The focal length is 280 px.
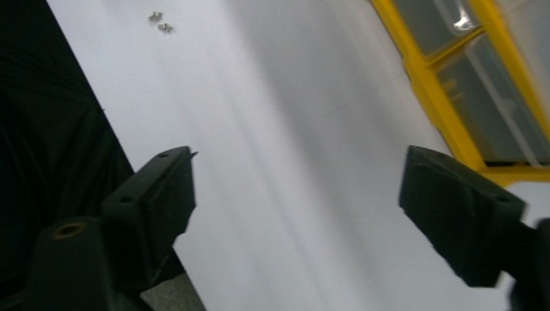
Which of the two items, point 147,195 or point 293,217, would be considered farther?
point 293,217

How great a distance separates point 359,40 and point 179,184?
0.996 feet

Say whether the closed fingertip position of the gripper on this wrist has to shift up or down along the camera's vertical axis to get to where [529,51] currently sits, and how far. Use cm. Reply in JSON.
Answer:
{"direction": "up", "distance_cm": 7.9}

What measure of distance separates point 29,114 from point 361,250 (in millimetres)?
437

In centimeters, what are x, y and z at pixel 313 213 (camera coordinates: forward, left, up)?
(31.2, -4.3, -6.4)

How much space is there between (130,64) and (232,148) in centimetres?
15.0

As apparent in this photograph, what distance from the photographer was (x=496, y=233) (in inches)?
2.55

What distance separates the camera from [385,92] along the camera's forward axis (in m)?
0.320

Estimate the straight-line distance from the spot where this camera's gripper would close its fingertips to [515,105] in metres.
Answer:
0.205

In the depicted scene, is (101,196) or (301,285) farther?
(101,196)

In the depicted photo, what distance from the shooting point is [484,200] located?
0.217ft

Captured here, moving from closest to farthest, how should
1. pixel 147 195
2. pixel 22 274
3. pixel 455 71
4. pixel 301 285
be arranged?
1. pixel 147 195
2. pixel 455 71
3. pixel 301 285
4. pixel 22 274

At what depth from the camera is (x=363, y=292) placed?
1.009 ft

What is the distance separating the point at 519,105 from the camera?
0.209 metres

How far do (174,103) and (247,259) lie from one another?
0.191 m

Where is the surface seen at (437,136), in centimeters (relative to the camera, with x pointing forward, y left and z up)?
(31.7, -18.5, 2.1)

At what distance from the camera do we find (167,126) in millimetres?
313

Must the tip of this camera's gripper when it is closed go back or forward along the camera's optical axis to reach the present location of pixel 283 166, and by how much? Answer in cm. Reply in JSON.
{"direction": "forward", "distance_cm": 20.1}

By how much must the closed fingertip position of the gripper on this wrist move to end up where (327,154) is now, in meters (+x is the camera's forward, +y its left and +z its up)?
(0.203, -0.050, 0.007)

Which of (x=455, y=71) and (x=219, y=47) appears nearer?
(x=455, y=71)

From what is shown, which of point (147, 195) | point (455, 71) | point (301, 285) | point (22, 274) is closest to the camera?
point (147, 195)

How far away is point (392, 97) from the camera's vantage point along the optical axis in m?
0.319

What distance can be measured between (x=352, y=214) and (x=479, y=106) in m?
0.160

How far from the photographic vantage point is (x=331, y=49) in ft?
1.054

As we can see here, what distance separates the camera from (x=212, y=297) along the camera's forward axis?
0.999 feet

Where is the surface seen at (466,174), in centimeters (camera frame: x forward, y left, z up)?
(7.5, -5.2, -0.5)

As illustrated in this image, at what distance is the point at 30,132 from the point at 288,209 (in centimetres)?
33.2
